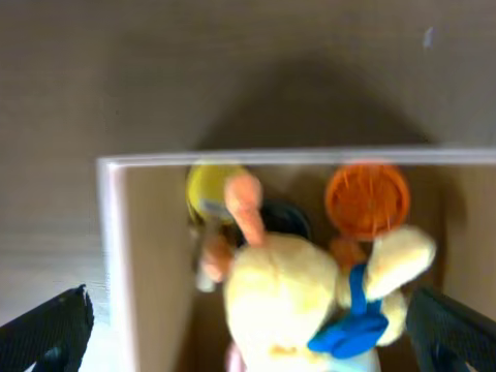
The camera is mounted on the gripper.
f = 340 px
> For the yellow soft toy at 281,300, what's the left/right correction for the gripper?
right by 1.6 cm
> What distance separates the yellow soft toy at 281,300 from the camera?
17.1 cm
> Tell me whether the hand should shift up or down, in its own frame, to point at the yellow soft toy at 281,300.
down
